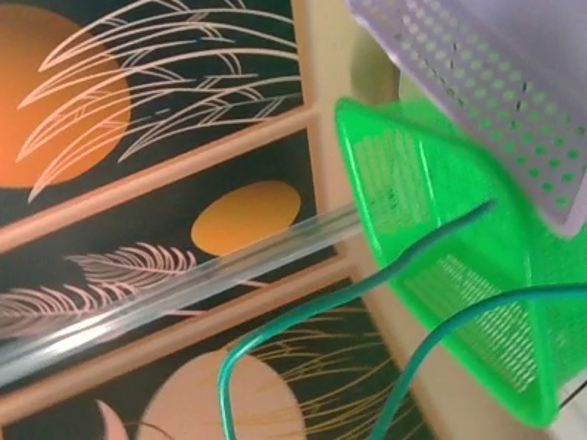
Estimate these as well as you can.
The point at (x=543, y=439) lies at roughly 739 mm from the camera.
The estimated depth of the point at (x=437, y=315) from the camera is 669 mm.
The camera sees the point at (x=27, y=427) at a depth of 868 mm.
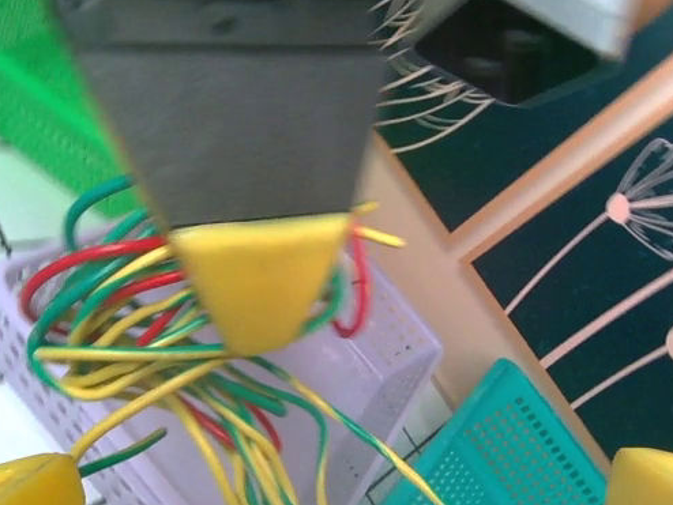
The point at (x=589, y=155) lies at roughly 567 mm from the camera.
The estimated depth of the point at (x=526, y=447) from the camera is 576 mm.
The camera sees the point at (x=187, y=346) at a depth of 122 mm.
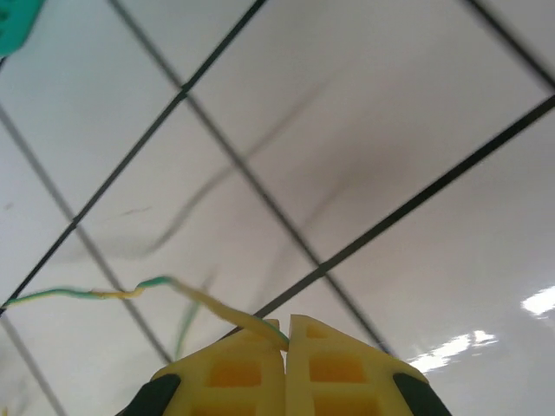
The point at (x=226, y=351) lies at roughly 72 mm from the camera.
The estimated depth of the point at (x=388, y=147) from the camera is 127 mm.
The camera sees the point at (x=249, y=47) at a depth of 142 mm.
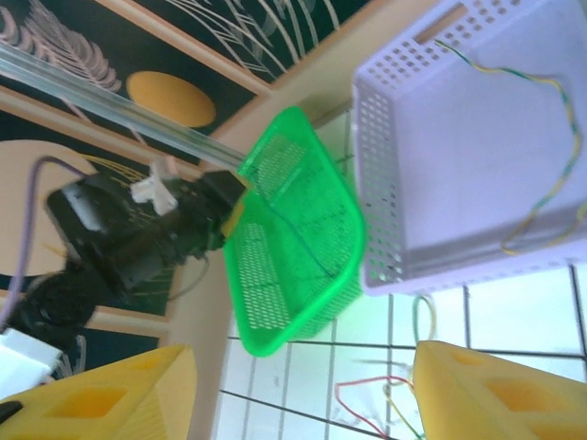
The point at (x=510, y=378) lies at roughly 70 mm from the camera.
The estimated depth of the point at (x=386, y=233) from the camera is 461 mm.
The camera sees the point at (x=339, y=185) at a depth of 468 mm.
